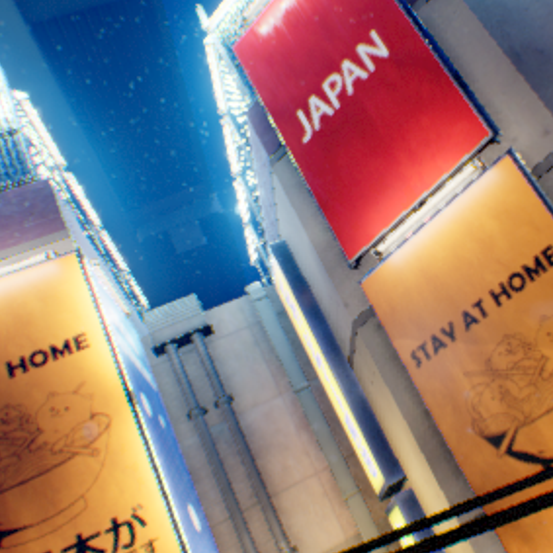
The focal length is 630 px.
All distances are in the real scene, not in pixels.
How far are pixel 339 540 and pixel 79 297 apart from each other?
5796 millimetres

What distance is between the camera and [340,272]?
8.88 meters

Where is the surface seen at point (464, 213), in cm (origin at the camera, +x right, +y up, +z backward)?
(230, 77, -731)

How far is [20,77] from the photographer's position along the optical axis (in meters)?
22.6

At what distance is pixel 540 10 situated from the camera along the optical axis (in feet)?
24.9

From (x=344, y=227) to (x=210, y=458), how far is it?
16.4ft

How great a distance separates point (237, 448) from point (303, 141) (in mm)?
5645

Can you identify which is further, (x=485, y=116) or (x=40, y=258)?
(x=40, y=258)

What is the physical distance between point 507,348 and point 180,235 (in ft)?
90.8

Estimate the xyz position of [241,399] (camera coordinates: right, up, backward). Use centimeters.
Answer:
(-53, -226, -1200)

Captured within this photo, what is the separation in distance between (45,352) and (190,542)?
116 inches

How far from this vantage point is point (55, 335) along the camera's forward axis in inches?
344

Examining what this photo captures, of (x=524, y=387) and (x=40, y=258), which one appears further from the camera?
(x=40, y=258)

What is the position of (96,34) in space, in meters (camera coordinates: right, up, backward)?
(-6.03, 8.61, -24.04)

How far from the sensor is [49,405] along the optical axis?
27.3 ft

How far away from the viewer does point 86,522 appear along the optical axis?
7659mm

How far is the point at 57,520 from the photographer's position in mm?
7702

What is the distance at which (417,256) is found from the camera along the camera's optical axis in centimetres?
776

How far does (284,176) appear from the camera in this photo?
32.0 feet

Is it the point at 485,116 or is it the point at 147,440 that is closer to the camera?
the point at 485,116

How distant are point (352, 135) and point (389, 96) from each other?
0.76 metres

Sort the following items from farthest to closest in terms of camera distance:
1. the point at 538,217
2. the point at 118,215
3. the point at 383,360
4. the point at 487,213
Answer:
the point at 118,215
the point at 383,360
the point at 487,213
the point at 538,217

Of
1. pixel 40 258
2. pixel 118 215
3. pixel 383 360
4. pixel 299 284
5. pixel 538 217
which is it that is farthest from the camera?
pixel 118 215
